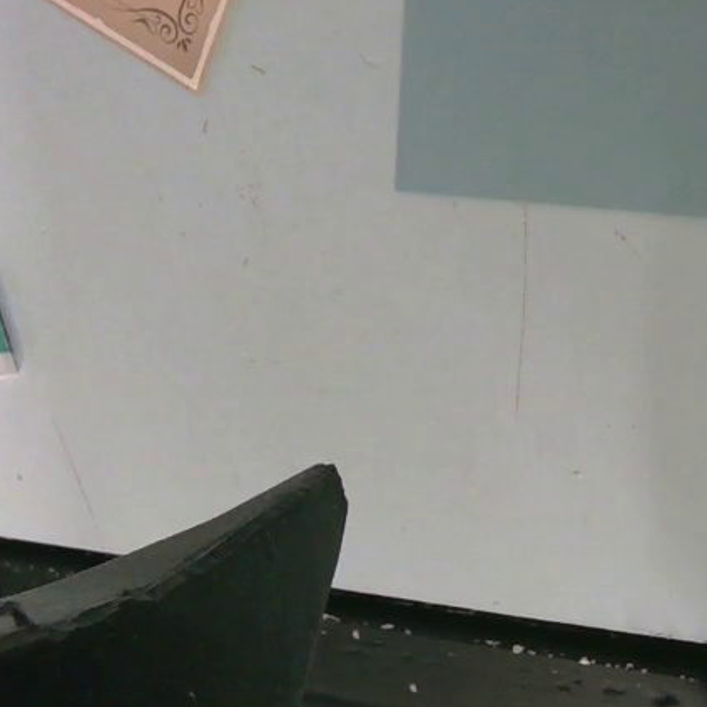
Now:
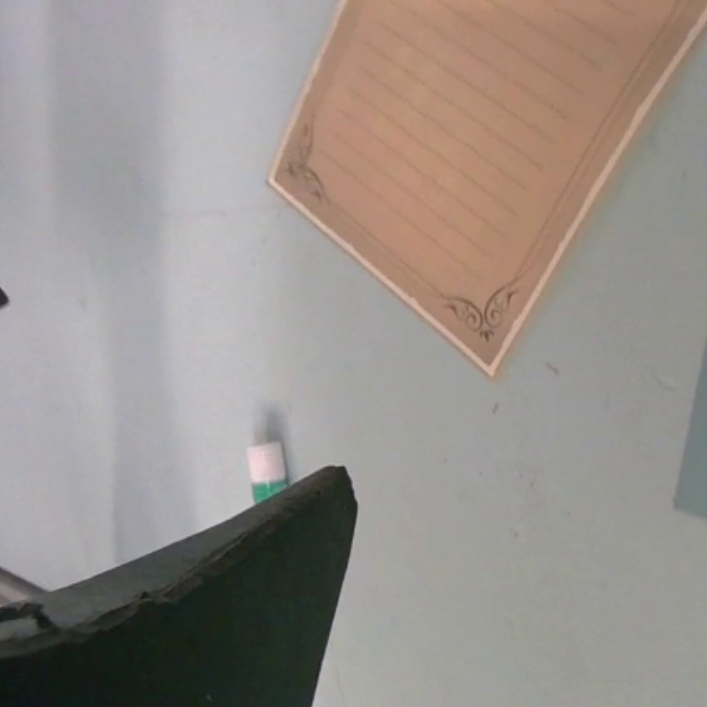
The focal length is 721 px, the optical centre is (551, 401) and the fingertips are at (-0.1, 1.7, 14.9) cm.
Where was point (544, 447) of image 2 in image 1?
[261, 158]
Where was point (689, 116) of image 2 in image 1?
out of view
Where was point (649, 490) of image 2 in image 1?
[370, 178]
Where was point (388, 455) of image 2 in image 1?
[99, 208]
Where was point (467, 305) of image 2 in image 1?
[158, 14]
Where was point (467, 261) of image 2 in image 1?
out of view
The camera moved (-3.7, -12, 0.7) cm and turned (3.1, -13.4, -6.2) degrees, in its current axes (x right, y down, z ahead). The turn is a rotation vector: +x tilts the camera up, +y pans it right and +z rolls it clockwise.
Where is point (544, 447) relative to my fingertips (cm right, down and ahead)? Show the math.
Match in image 1: (261, 158)
Lens distortion: small
With the camera's turn undone = (261, 158) rotated by (-3.1, 13.4, 6.2) degrees = (469, 195)
Disparity in y = 195 - 447 = -252 px
Pixels from centre = 195 - 401 = -206 px
Depth = (focal length × move down - pixels from centre × move ahead) / disparity = (721 × (-12) - (-206) × 0.7) / (-252) = (-8652 - (-144.2)) / (-252) = -8507.8 / (-252) = 33.8 cm
Right of the camera = (x - centre x) × depth / focal length = (544 - 551) × 33.8 / 721 = -0.3 cm
Down from the camera = (y - centre y) × depth / focal length = (447 - 401) × 33.8 / 721 = 2.2 cm
From the fingertips = (right, down, depth) - fingertips = (-0.3, 2.2, 33.8) - (-0.1, 1.7, 14.9) = (-0.2, 0.5, 18.9) cm
Is that point where the fingertips would close? no
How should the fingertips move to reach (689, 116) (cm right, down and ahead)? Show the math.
Match in image 1: out of view, so can't triangulate
Estimated depth ≈ 28.5 cm
Right of the camera = (x - centre x) × depth / focal length = (689 - 551) × 28.5 / 721 = 5.5 cm
Down from the camera = (y - centre y) × depth / focal length = (116 - 401) × 28.5 / 721 = -11.3 cm
From the fingertips = (right, down, depth) - fingertips = (5.5, -11.3, 28.5) - (-0.1, 1.7, 14.9) = (5.6, -13.0, 13.6) cm
Is that point where the fingertips would close? no
